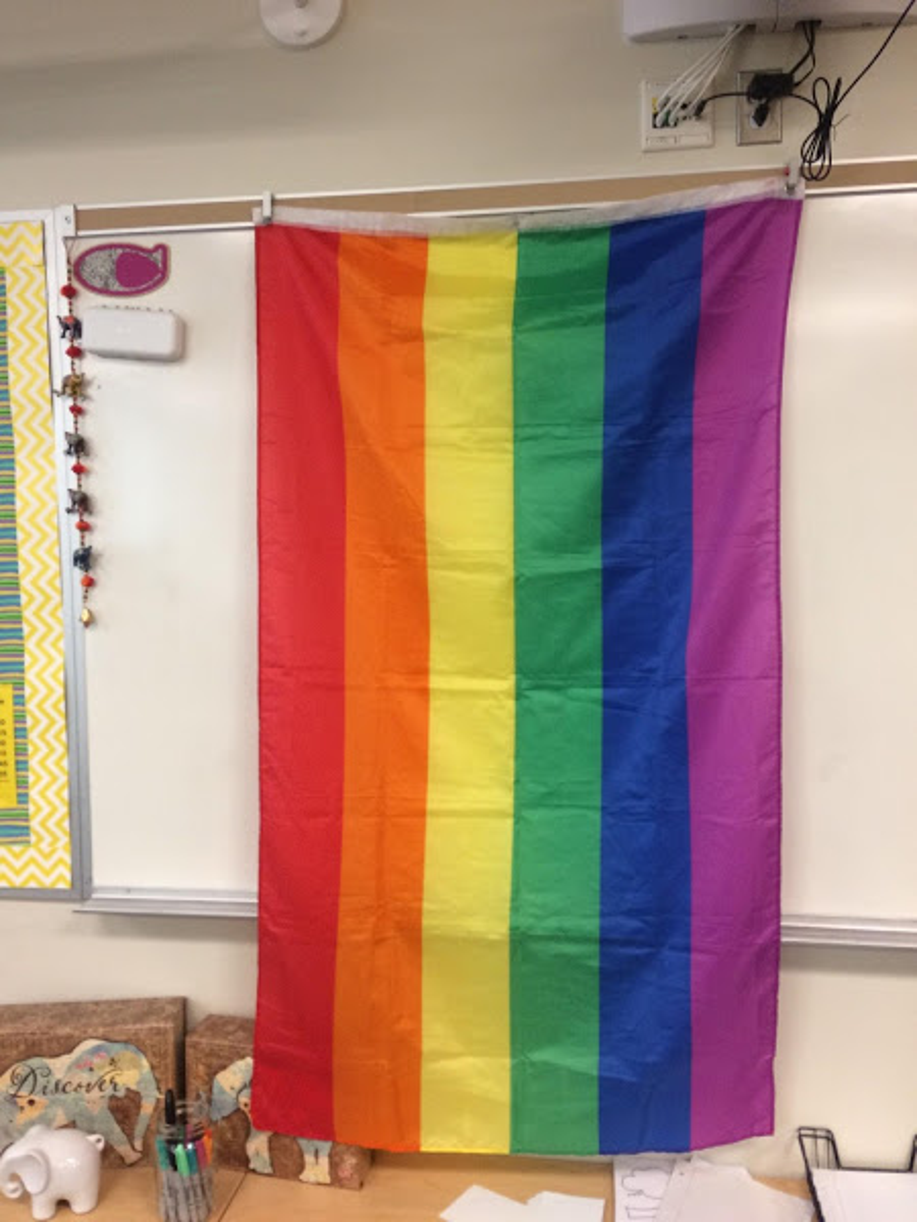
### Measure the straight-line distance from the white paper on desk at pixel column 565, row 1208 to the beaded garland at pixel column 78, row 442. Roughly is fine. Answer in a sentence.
That's roughly 1.4 meters.

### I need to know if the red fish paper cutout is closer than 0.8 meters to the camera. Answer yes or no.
No.

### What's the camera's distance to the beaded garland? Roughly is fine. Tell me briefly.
Roughly 1.8 meters.

